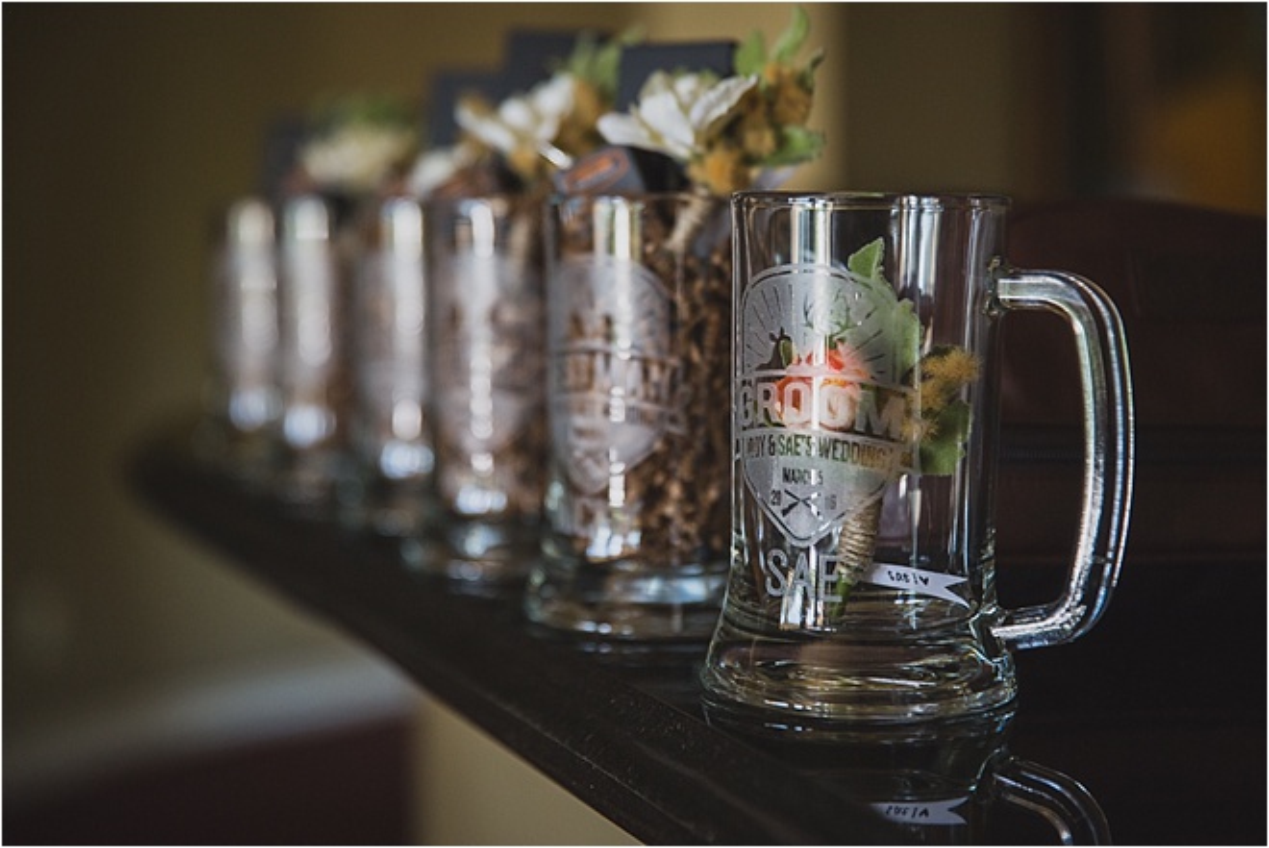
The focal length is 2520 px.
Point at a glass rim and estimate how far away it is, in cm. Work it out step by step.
Pixel: (871, 199)
Edge pixels: (731, 197), (1012, 200)
Span in pixels = √((1012 - 731)² + (200 - 197)²) = 281 px
Actual span ≈ 7.5 cm
Depth = focal length × actual span / span in pixels = 2520 × 7.5 / 281 = 67.3 cm
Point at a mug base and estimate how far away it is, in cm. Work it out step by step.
Pixel: (848, 681)
Edge pixels: (702, 685), (1014, 677)
Span in pixels = √((1014 - 702)² + (685 - 677)²) = 312 px
Actual span ≈ 8.6 cm
Depth = focal length × actual span / span in pixels = 2520 × 8.6 / 312 = 69.5 cm
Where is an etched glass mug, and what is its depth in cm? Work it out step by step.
Pixel: (891, 462)
Edge pixels: (871, 720), (914, 197)
Span in pixels = √((914 - 871)² + (720 - 197)²) = 525 px
Actual span ≈ 14.4 cm
Depth = focal length × actual span / span in pixels = 2520 × 14.4 / 525 = 69.1 cm
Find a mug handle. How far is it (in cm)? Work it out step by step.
Pixel: (1098, 454)
Edge pixels: (1079, 635), (1083, 277)
Span in pixels = √((1083 - 1079)² + (635 - 277)²) = 358 px
Actual span ≈ 9.9 cm
Depth = focal length × actual span / span in pixels = 2520 × 9.9 / 358 = 69.7 cm
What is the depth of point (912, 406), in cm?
68.0
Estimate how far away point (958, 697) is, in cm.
69.7
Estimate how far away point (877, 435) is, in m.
0.68
